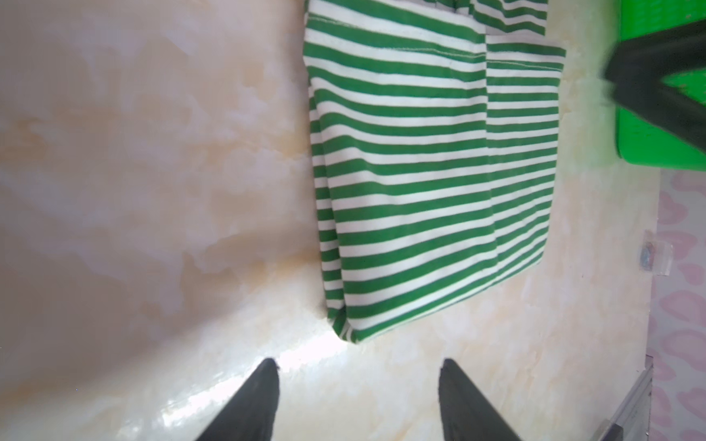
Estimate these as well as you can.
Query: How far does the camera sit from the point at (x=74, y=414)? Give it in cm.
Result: 9.2 cm
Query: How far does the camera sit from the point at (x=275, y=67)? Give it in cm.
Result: 11.4 cm
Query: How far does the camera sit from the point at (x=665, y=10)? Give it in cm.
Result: 26.6 cm
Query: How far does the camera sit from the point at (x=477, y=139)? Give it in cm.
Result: 15.3 cm
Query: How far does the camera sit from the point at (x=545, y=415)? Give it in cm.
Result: 28.8 cm
